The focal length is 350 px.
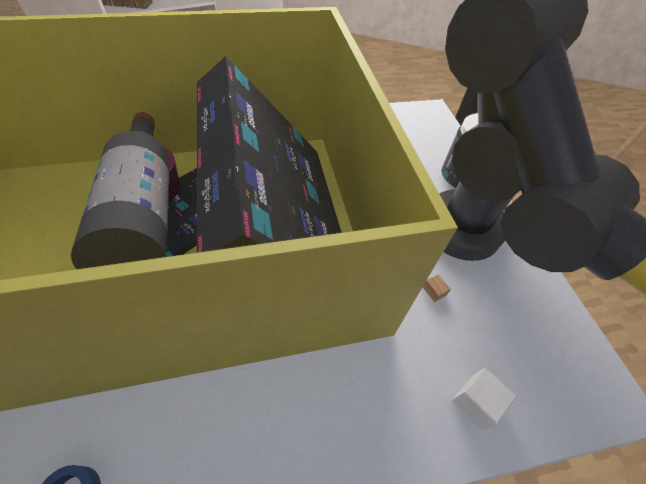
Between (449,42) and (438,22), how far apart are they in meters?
2.31

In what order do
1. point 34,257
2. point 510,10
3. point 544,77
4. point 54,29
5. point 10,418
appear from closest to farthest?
1. point 510,10
2. point 544,77
3. point 10,418
4. point 54,29
5. point 34,257

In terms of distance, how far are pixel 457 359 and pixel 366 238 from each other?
264 millimetres

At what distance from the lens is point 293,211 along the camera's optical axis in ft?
1.24

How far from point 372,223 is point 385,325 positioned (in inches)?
4.82

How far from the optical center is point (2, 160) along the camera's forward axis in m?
0.56

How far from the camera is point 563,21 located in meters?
0.32

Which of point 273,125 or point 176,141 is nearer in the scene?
point 273,125

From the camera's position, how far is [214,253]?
0.23 m

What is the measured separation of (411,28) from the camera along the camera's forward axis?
2.31m

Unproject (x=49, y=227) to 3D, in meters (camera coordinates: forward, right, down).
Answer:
(0.504, -0.397, -0.021)

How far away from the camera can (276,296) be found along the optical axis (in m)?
0.29

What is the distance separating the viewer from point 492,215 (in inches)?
18.20

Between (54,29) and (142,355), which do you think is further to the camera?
(54,29)

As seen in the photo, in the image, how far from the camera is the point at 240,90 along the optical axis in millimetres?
418

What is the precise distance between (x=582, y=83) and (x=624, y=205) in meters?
2.49

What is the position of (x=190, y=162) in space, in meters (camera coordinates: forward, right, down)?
(0.599, -0.229, -0.137)
